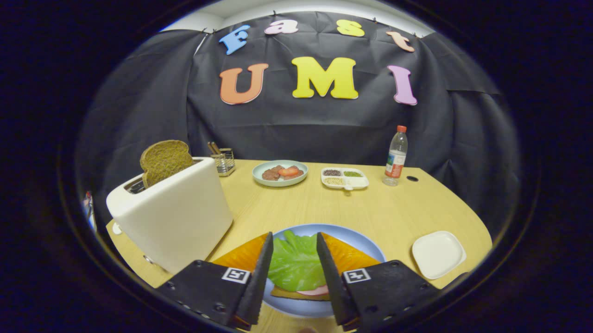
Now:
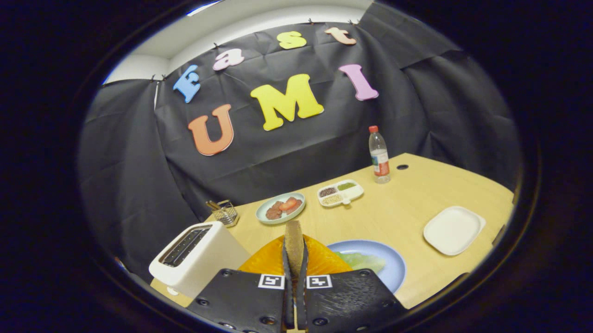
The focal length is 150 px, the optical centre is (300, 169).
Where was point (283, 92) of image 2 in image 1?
[324, 68]
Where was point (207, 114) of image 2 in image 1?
[243, 67]
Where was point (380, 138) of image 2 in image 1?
[404, 140]
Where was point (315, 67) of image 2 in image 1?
[364, 57]
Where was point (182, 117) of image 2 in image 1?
[218, 66]
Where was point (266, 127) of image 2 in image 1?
[295, 94]
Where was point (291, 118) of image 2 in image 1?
[322, 93]
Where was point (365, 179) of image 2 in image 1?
[374, 175]
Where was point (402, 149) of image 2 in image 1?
[417, 163]
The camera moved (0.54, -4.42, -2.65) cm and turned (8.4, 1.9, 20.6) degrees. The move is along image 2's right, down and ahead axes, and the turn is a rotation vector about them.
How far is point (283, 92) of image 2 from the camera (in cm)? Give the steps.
In image 1: (324, 68)
Lens distortion: too large to triangulate
Depth by eye ~ 73.6 cm
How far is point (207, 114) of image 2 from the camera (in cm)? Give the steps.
In image 1: (243, 67)
Lens distortion: too large to triangulate
Depth by eye ~ 73.7 cm
